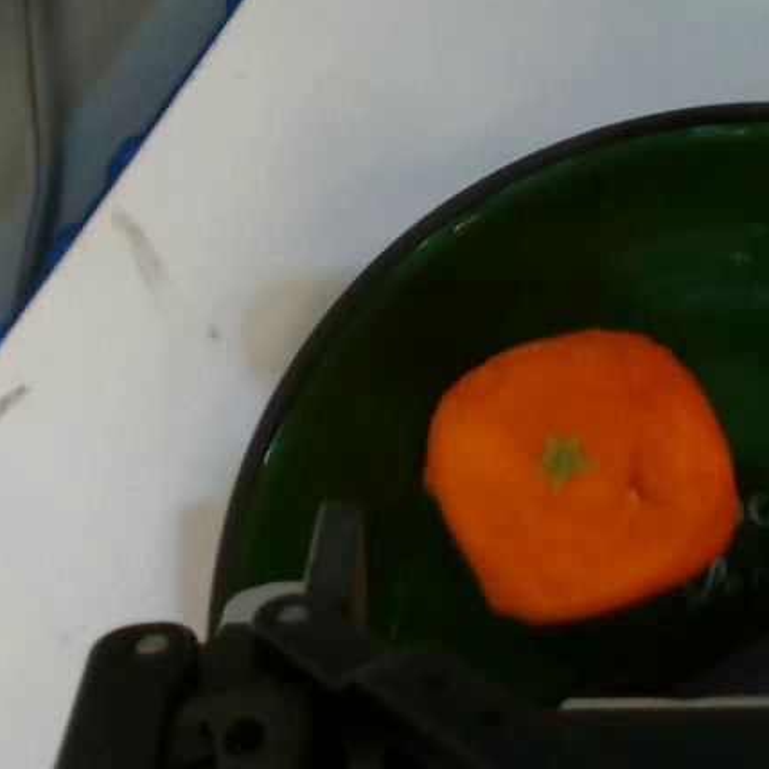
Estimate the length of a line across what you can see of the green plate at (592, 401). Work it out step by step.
Real size ≈ 12.0 cm
Edges: (592, 133), (592, 685)
Size in pixels = 685 - 133 = 552 px
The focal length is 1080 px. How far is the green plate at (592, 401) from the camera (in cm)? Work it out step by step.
Depth = focal length * real size / size in pixels = 1080 * 12.0 / 552 = 23.5 cm
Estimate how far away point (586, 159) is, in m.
0.237
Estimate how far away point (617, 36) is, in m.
0.266
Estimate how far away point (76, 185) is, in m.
0.605
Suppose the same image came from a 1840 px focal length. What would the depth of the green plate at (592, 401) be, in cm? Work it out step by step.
Depth = focal length * real size / size in pixels = 1840 * 12.0 / 552 = 40.0 cm
